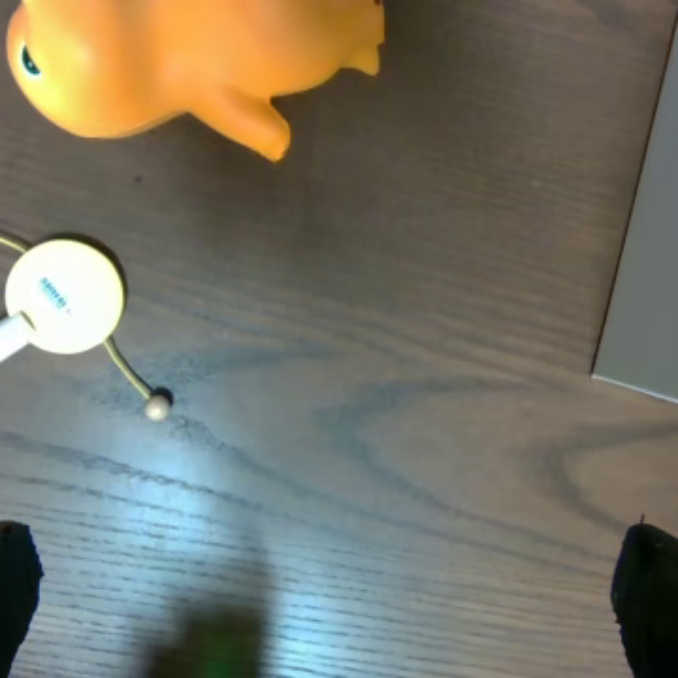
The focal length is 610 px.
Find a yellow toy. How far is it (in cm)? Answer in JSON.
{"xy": [127, 64], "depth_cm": 21.3}
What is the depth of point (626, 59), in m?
0.297
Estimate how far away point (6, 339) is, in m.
0.267
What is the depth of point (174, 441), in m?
0.291
